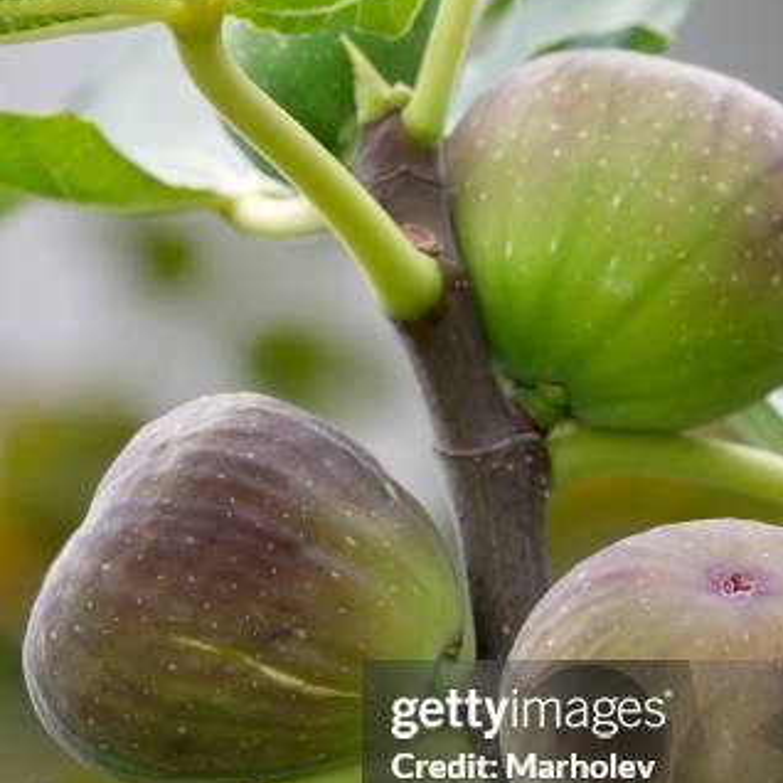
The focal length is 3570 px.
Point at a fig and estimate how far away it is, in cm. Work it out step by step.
Pixel: (232, 602)
Endpoints: (55, 734), (395, 483)
Size in the image = sqrt((395 - 55)^2 + (734 - 483)^2) = 423 px
Physical size ≈ 5.0 cm
Depth = focal length * physical size / size in the image = 3570 * 5.0 / 423 = 42.2 cm
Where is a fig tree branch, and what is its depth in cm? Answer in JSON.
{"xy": [498, 609], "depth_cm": 43.3}
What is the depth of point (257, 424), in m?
0.432
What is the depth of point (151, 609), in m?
0.417
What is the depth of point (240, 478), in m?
0.426
